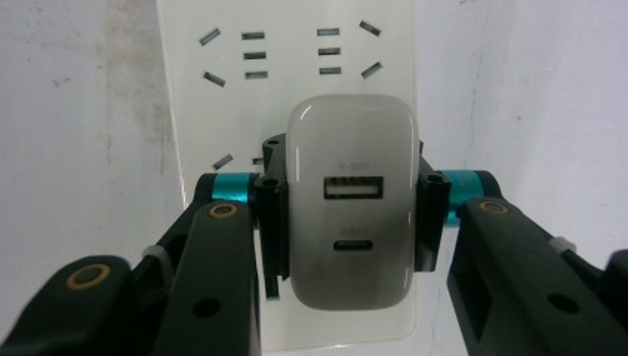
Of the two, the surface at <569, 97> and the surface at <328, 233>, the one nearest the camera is the surface at <328, 233>.
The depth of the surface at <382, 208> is 66 mm.
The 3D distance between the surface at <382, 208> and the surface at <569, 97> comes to 136 mm.
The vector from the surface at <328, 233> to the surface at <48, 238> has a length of 147 mm.
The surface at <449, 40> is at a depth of 139 mm.
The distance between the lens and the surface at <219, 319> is 45 mm.
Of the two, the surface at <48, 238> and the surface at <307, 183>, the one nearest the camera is the surface at <307, 183>.
